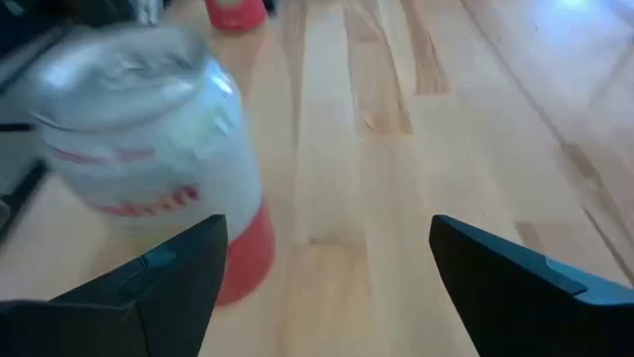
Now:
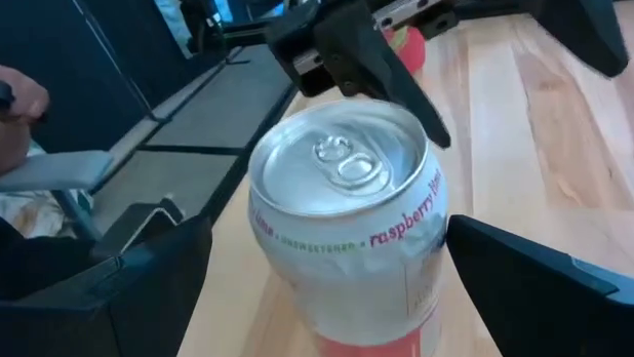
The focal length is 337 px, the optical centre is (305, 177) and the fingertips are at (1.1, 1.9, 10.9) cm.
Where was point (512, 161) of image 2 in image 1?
[332, 102]
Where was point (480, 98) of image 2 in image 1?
[312, 51]
